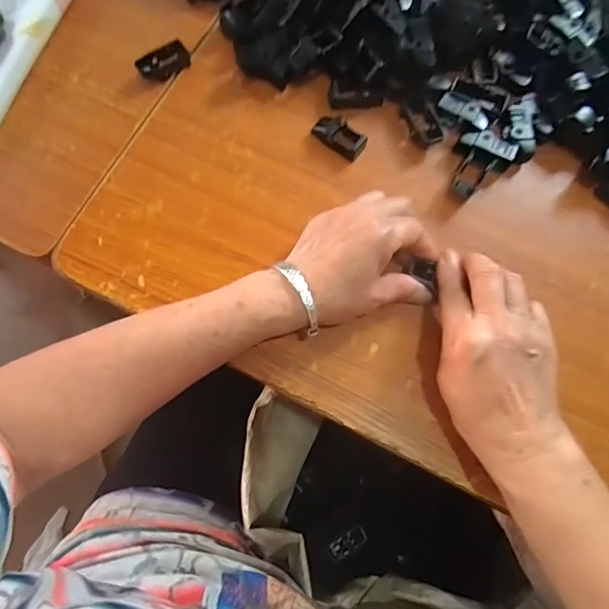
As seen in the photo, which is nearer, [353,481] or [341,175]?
[341,175]

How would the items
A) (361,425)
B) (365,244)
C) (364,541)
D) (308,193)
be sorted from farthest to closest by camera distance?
1. (364,541)
2. (308,193)
3. (361,425)
4. (365,244)

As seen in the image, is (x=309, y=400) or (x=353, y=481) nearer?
(x=309, y=400)

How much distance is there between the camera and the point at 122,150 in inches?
16.08

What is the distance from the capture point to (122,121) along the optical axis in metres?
0.413

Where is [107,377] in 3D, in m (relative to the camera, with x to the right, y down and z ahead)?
(-0.128, 0.047, 0.294)

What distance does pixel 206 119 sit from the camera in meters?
0.417

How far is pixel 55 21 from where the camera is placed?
1.431 feet

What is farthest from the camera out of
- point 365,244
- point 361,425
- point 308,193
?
point 308,193

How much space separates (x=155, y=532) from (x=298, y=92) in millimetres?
418

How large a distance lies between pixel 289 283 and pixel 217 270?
0.090 metres

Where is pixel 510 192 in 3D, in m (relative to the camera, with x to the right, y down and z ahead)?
(0.183, -0.100, 0.415)

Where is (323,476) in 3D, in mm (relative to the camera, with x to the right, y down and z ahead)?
(23, 216, 597)

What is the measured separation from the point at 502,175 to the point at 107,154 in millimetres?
358

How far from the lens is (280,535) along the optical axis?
0.430 metres

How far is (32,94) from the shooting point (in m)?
0.417

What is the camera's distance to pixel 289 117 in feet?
1.398

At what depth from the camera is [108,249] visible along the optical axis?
38.1 centimetres

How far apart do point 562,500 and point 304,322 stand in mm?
190

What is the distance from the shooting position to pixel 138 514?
0.412m

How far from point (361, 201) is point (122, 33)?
302mm

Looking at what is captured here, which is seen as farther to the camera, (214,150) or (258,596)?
(214,150)

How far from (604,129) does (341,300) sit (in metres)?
0.281
